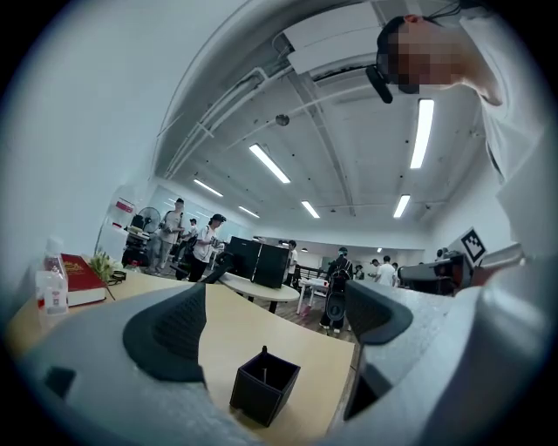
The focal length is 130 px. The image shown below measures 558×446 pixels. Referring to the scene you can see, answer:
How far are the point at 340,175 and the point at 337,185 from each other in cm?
70.5

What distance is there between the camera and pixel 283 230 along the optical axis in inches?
236.54

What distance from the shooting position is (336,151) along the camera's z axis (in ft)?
7.835

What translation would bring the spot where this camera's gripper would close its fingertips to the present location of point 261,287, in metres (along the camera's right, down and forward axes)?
(-0.201, 0.690, 1.225)

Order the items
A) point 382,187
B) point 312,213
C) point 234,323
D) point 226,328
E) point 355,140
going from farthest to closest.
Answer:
point 312,213
point 382,187
point 355,140
point 234,323
point 226,328

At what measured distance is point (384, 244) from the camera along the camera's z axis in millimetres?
4208

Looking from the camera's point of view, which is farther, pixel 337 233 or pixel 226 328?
pixel 337 233

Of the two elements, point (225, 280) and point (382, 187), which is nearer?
point (225, 280)

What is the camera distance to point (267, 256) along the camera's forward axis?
5.048 feet

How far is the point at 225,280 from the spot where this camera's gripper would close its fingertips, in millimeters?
1326

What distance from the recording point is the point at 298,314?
8.277 ft

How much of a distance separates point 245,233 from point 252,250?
4.762 meters

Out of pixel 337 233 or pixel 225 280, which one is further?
pixel 337 233

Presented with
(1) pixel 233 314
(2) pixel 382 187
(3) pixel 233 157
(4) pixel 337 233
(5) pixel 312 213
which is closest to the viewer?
(1) pixel 233 314

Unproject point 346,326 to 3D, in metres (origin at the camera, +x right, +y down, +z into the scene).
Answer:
(1.345, 2.119, 2.021)

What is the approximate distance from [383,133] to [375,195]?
7.411ft

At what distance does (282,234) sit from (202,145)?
4695mm

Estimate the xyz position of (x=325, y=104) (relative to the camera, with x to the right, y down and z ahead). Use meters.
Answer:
(0.782, -1.929, 1.713)

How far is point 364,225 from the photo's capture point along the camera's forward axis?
15.820ft

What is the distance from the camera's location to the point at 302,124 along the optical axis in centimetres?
232.3

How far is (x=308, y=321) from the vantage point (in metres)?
2.225

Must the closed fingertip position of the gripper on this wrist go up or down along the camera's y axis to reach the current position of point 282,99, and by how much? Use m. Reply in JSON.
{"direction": "up", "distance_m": 2.242}

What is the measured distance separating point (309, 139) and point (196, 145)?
2.427 m

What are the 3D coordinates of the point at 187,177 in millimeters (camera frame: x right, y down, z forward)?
(-3839, -1810, 4776)

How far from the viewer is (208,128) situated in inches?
71.96

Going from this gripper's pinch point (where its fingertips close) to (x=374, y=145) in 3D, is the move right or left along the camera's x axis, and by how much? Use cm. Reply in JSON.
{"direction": "right", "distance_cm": 193.9}

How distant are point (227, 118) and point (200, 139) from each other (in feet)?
3.340
